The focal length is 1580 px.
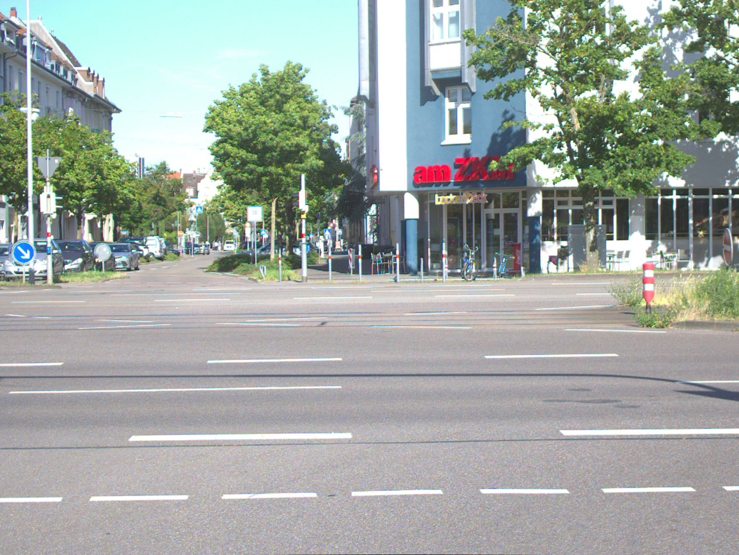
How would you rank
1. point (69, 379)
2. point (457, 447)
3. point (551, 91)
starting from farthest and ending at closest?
point (551, 91) → point (69, 379) → point (457, 447)

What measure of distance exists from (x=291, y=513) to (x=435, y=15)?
49.6m

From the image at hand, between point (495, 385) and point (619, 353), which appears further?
point (619, 353)

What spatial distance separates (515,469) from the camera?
974 cm

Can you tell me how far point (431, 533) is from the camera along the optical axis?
7.81 meters

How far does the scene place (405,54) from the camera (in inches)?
2243

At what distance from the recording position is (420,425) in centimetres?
1180

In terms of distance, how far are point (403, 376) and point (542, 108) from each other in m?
39.6

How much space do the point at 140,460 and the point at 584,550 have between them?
3.80 metres

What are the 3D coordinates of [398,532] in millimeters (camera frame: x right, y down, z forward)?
(146, 1255, 7852)

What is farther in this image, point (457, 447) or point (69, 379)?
point (69, 379)

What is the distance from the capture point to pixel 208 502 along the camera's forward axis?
861 centimetres

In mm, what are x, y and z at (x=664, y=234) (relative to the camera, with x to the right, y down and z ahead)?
(11258, -1625, 60267)

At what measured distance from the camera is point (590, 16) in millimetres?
44647

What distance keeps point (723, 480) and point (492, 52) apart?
122ft

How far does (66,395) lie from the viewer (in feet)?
46.1

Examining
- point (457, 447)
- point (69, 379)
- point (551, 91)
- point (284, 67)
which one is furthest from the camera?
point (284, 67)

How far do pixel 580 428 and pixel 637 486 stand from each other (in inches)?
95.7

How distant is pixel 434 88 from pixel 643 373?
4202 centimetres

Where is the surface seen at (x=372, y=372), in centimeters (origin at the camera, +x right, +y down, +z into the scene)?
(3, 94, 1582)

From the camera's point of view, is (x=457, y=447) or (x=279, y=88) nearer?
(x=457, y=447)

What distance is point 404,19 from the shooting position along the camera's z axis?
2242 inches

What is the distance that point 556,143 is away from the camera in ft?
154
